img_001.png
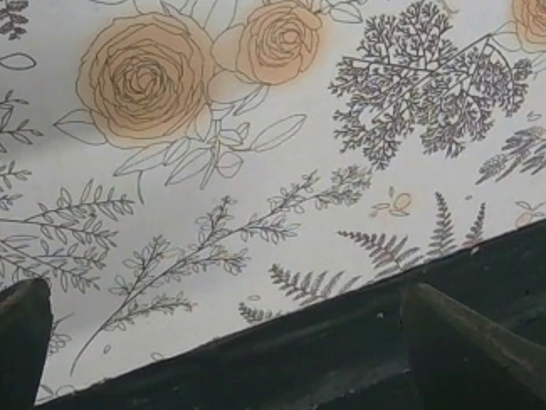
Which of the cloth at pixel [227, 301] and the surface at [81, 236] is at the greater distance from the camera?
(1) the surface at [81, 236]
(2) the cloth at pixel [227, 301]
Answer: 2
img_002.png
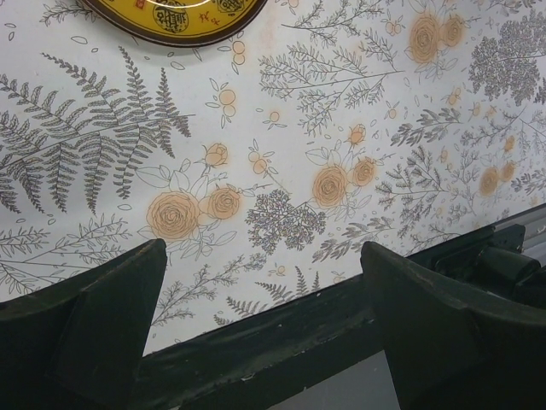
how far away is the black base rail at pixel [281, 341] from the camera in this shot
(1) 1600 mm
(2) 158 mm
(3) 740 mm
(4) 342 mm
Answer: 4
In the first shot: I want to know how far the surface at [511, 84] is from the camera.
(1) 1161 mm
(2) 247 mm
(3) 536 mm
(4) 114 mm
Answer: 2
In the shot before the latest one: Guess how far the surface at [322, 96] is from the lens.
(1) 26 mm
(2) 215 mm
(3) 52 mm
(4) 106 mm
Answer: 2
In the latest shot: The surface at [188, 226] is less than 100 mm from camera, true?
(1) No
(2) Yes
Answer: 1
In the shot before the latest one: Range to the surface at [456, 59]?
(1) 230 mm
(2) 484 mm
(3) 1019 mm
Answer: 1
